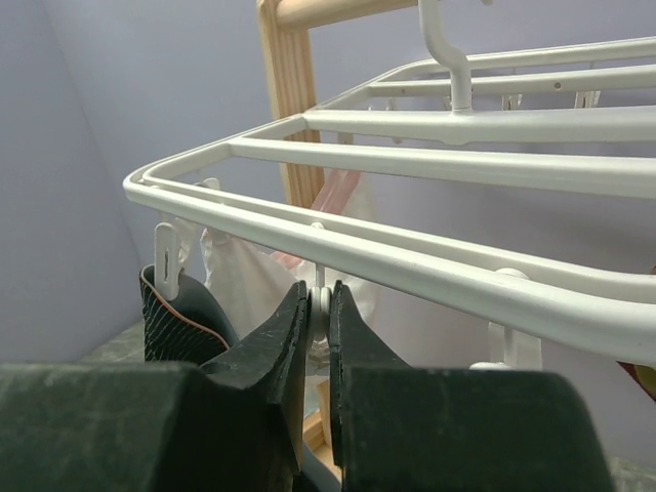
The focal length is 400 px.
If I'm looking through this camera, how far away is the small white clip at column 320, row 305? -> Roughly 126mm.
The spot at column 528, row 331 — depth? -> 95mm from the camera.
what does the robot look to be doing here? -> It seems to be gripping a part hanging from a rack, maybe a clip on a clothes hanger.
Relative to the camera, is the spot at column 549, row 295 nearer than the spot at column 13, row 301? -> Yes
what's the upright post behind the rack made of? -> looks like wood
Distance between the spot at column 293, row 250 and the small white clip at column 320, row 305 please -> Around 29mm, point to point.
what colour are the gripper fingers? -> black
